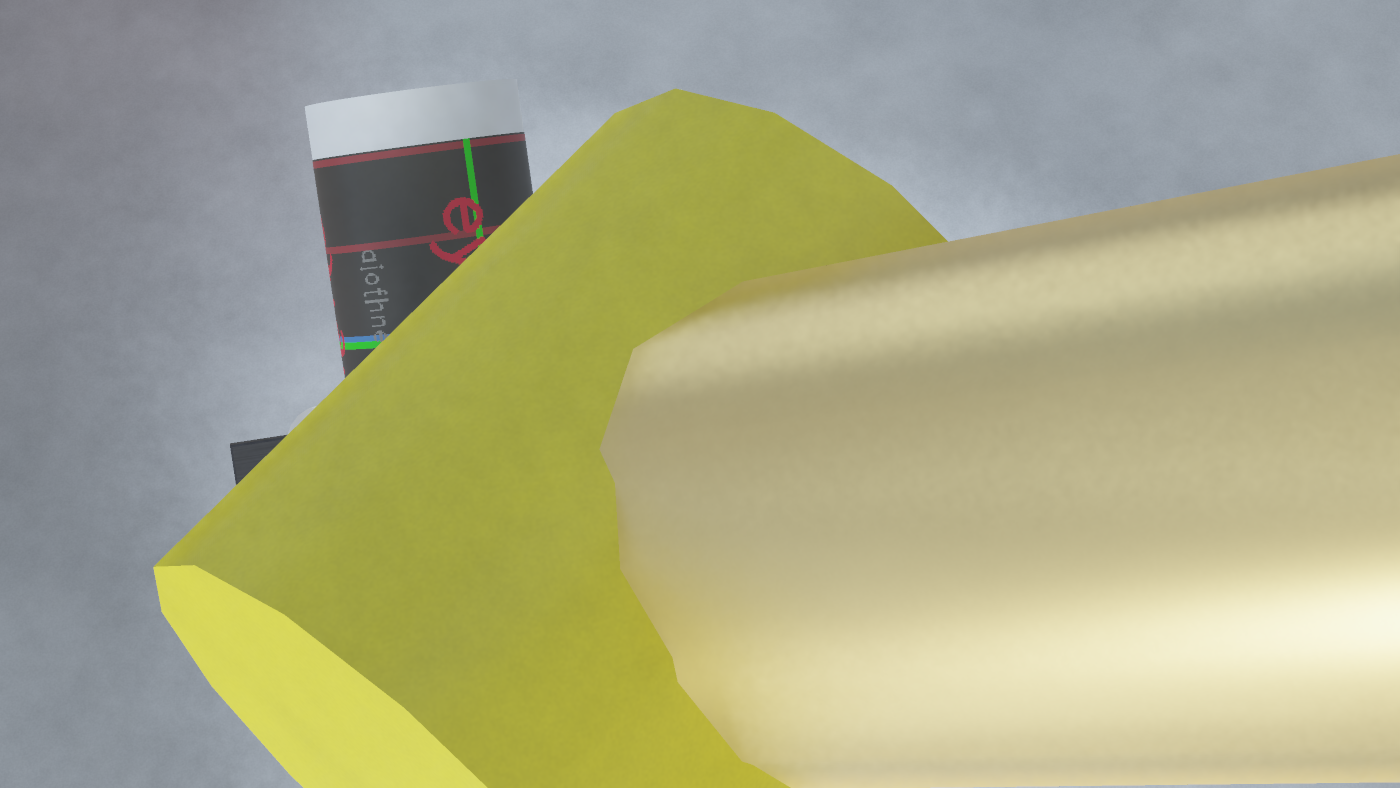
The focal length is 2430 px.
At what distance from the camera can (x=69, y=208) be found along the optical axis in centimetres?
100.9

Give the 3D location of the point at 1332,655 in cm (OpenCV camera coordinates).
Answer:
(7.4, 3.1, 28.4)

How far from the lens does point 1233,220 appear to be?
30.5 cm

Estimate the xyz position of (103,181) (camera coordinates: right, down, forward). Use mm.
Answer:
(-249, -89, 1016)

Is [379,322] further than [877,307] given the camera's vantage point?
Yes

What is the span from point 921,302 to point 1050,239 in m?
0.02

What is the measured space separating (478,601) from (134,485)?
623 millimetres

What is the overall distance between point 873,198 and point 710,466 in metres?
0.06

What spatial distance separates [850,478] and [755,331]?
0.112 feet

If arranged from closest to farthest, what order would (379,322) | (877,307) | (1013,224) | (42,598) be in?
(877,307), (379,322), (42,598), (1013,224)

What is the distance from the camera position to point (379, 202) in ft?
2.17

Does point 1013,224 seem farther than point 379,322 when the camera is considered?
Yes

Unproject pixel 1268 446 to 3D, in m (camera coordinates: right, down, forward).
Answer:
(0.066, 0.006, 0.283)

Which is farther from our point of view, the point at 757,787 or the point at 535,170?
the point at 535,170

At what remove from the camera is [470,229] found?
0.66 m

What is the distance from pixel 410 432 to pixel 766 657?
0.07 meters

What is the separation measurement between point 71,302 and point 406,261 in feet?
1.20

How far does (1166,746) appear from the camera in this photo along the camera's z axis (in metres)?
0.31

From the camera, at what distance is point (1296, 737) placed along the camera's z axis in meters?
0.30

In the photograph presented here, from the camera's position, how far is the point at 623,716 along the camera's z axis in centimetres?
34.6

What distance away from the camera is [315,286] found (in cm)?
98.4

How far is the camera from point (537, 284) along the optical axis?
379mm

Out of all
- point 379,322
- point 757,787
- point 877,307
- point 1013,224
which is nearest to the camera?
point 877,307
